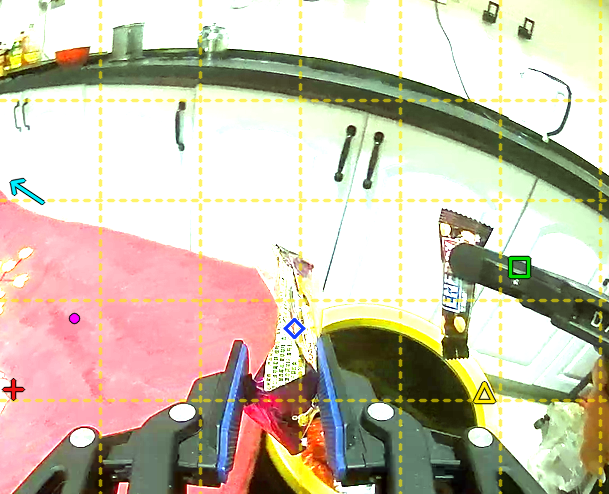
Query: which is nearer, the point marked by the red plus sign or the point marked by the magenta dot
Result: The point marked by the red plus sign
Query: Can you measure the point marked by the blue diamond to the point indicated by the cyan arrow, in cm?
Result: 158.2 cm
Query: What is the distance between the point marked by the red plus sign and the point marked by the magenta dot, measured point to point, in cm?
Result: 8.9 cm
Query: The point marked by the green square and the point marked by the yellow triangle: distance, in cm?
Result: 27.0 cm
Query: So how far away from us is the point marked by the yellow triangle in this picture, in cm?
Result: 32.4 cm
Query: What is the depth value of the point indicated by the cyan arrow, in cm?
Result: 100.6 cm
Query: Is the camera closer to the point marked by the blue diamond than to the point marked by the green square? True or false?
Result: True
